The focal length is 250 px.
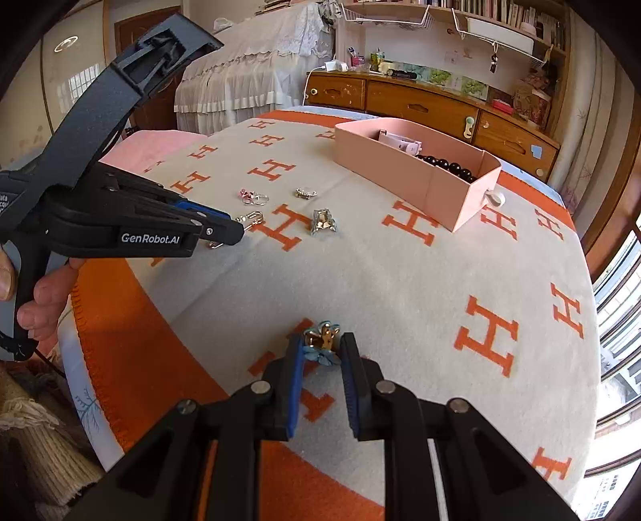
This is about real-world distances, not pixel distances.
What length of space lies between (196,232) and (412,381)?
5.44 inches

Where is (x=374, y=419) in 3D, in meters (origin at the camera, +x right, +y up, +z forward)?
(0.017, -0.046, 0.068)

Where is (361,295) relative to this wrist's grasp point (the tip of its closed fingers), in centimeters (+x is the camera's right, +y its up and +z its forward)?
(2.4, 2.5, 2.4)

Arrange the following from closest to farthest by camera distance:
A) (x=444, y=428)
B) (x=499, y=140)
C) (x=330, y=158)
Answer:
(x=444, y=428) → (x=330, y=158) → (x=499, y=140)

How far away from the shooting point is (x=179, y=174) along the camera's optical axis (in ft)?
0.937

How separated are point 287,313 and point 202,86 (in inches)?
80.06

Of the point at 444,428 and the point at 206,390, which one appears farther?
the point at 206,390

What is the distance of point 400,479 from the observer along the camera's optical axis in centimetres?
4.1

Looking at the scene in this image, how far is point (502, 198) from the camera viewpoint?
0.611ft

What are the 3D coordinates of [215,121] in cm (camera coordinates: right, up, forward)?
(-74.9, 109.7, 136.9)

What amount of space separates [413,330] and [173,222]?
0.142m

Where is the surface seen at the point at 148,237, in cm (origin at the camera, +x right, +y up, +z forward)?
(-7.7, 1.8, 8.9)

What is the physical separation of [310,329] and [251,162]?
252 millimetres

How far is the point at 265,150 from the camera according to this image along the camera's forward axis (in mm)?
316

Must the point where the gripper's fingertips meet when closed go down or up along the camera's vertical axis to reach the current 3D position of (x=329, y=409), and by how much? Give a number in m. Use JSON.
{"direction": "down", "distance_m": 0.029}

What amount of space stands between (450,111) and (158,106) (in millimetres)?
3216

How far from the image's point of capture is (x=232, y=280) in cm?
16.2

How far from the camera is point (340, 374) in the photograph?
0.121 meters

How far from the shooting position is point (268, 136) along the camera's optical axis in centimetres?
35.7

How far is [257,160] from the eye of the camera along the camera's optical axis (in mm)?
291

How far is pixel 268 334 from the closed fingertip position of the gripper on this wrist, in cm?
3.3

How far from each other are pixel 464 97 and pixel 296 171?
0.877 metres

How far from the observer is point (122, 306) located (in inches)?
5.76

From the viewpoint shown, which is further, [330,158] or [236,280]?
[330,158]

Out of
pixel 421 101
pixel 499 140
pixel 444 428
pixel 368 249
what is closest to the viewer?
pixel 444 428

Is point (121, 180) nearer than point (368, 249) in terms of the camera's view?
Yes

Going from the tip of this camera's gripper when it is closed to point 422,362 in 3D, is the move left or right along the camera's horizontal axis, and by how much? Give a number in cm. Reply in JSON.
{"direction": "right", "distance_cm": 5.5}
